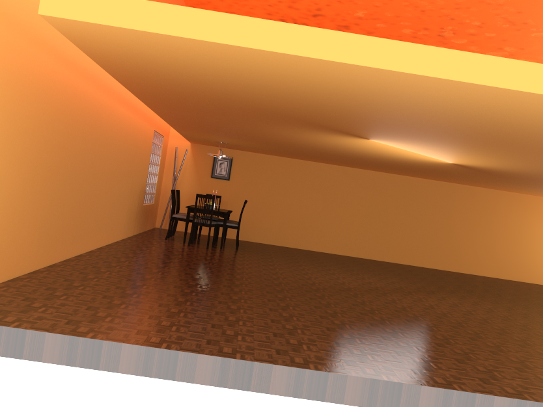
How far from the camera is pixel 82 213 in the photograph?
6.03m

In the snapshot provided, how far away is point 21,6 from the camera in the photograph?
3.87 meters

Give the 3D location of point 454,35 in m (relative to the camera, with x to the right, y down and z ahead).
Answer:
(3.20, -2.94, 10.10)

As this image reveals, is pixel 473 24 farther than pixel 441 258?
No

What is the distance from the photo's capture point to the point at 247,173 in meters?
11.2

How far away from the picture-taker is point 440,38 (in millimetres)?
10360

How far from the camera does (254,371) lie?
3.20 metres

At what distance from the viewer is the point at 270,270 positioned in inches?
285

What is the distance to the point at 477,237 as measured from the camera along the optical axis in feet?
37.2

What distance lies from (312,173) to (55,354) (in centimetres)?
841

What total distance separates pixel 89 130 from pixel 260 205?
5.65 metres

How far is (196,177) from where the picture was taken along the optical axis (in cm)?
1113

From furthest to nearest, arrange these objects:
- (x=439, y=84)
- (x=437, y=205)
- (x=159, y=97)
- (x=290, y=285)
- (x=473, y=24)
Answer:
(x=437, y=205) → (x=473, y=24) → (x=290, y=285) → (x=159, y=97) → (x=439, y=84)

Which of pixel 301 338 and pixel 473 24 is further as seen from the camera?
pixel 473 24

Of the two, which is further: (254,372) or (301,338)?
(301,338)

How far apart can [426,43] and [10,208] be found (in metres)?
8.70

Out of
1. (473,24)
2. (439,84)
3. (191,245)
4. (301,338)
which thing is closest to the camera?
(439,84)

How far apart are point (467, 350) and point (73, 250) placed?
12.8 feet

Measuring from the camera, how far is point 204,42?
126 inches

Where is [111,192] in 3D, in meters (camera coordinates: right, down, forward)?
(-1.99, -0.14, 7.17)

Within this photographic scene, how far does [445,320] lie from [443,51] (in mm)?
3095

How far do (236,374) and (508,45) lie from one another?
29.8 ft

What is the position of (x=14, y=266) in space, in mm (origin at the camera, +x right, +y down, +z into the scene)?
(-1976, 488, 4430)
